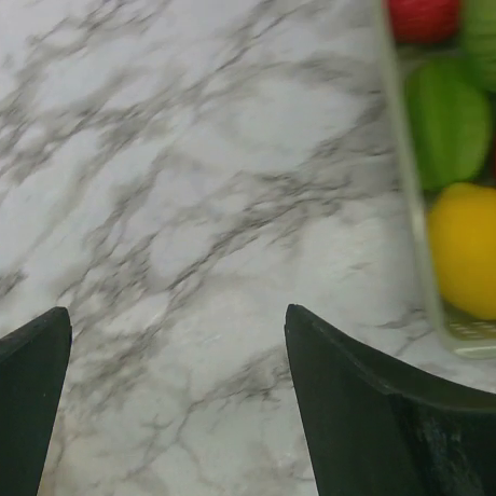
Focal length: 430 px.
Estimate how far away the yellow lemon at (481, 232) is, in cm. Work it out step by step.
Real span: about 8.4 cm
Edge pixels: (481, 186), (481, 319)
Span in pixels = 319 - 186 = 133 px
Depth = focal length * real span / span in pixels = 430 * 8.4 / 133 = 27.2 cm
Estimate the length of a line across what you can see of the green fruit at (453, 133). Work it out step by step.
Real span: about 8.8 cm
Edge pixels: (438, 55), (462, 180)
Span in pixels = sqrt((462 - 438)^2 + (180 - 55)^2) = 127 px
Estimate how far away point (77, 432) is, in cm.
41.0
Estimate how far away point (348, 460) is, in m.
0.088
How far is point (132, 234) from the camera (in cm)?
40.4
